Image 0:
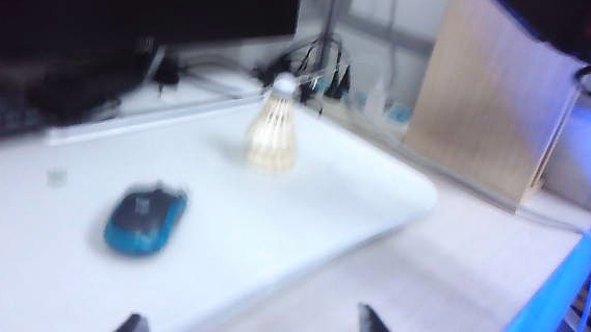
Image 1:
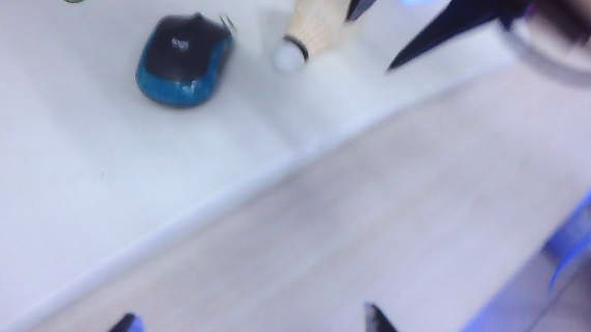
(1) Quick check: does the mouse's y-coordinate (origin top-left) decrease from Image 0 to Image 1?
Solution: Yes.
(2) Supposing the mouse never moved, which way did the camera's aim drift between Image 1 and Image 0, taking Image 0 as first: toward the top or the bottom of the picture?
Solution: The bottom.
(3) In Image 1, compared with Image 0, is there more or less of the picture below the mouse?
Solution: More.
